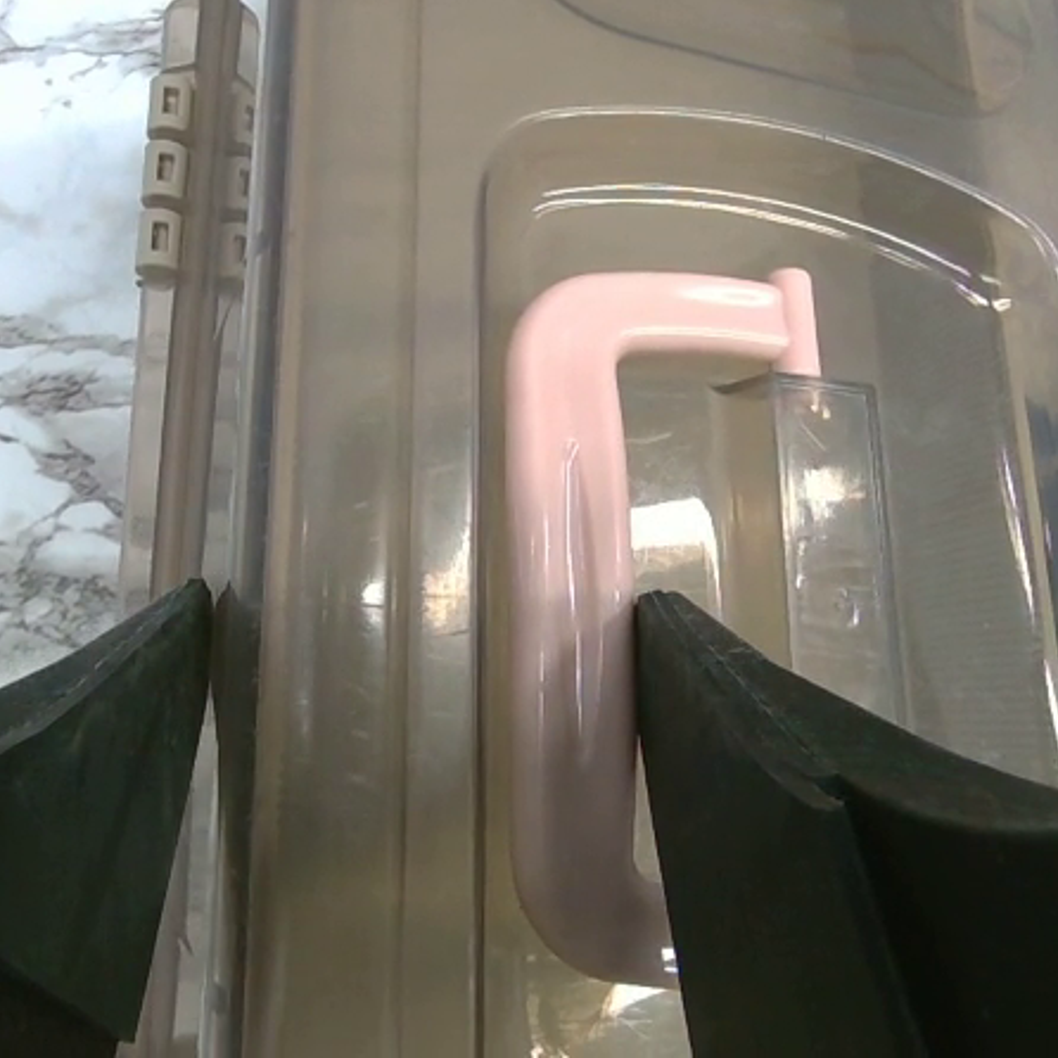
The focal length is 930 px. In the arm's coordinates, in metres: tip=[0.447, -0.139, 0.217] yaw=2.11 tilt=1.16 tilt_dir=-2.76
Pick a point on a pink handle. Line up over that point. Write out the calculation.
Pink handle: at (589, 902)
Going straight down, the gripper lands at: (431, 617)
Gap right in the picture ≈ 0.018 m
Gap up in the picture ≈ -0.041 m
Picture right, in the arm's axes = (cos(yaw), sin(yaw)) = (cos(2.11), sin(2.11)) = (-0.513, 0.858)
Picture up, in the arm's axes = (-sin(yaw), cos(yaw)) = (-0.858, -0.513)
Move = gap right × picture right + gap up × picture up = 0.018 × (-0.513, 0.858) + (-0.041) × (-0.858, -0.513) = (0.026, 0.036) m
Target = tip + move = (0.447, -0.139) + (0.026, 0.036) = (0.473, -0.103) m
Length of the move = √(0.026² + 0.036²) = 0.044 m
Lined up before the move (within 0.02 m)? 0.044 ≥ 0.02, so no
